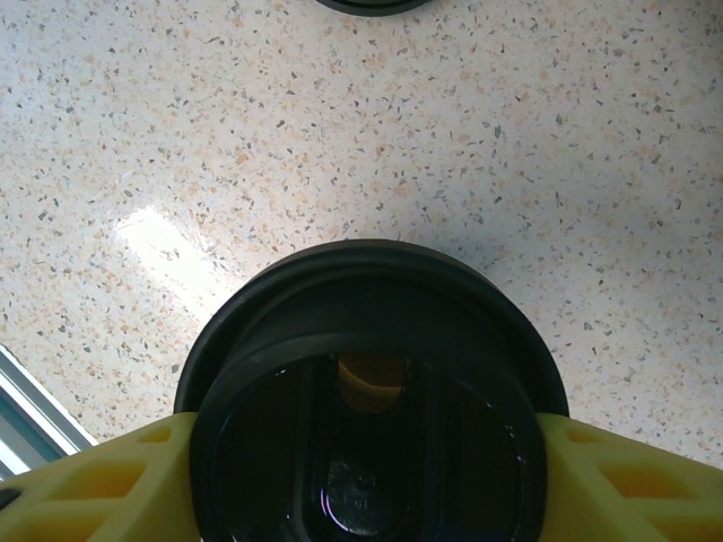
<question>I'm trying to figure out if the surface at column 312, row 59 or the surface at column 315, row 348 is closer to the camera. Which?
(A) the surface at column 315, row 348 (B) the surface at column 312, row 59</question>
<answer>A</answer>
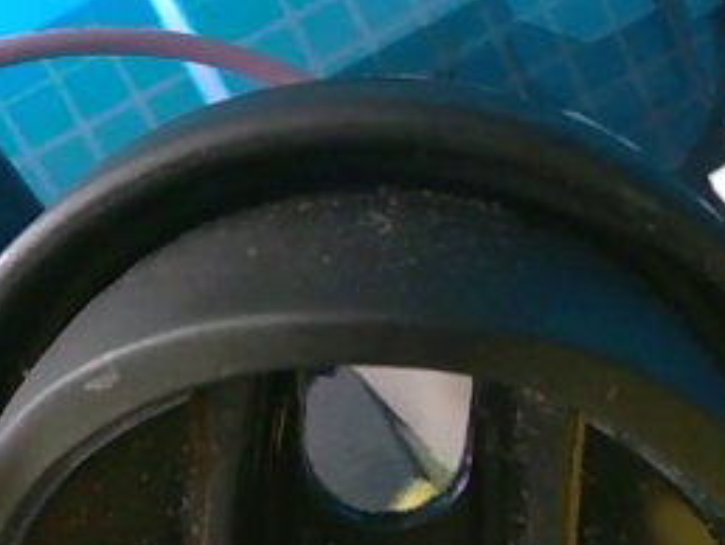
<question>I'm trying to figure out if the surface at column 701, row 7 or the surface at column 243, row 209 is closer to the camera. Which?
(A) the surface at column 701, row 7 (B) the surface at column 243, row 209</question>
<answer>B</answer>
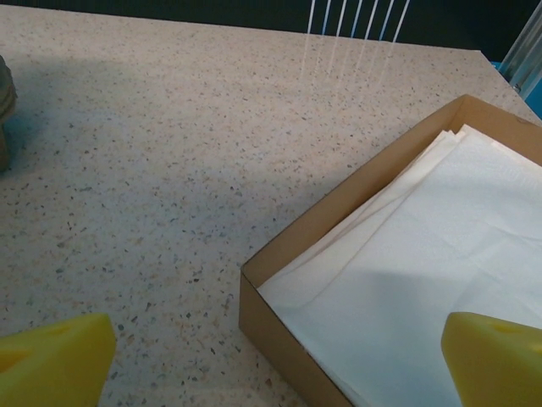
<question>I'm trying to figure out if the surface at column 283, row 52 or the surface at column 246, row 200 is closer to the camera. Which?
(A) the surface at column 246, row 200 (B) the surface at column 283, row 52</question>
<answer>A</answer>
